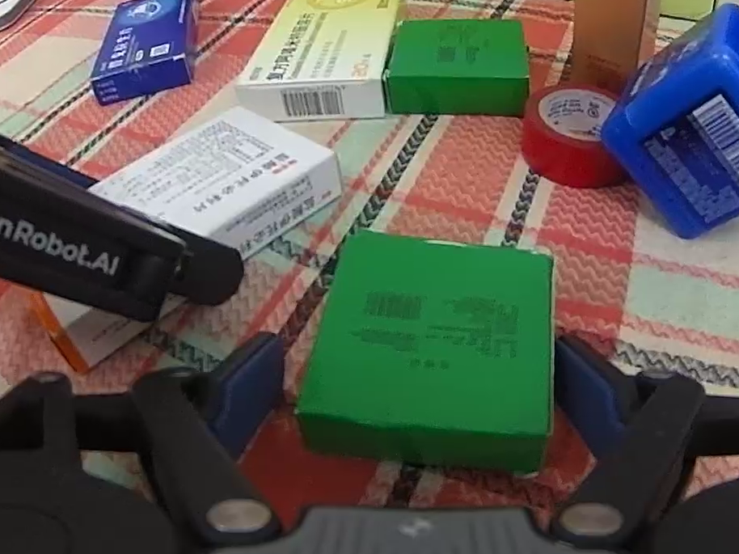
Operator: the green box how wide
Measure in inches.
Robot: 2.1 inches
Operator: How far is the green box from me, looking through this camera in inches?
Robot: 5.1 inches
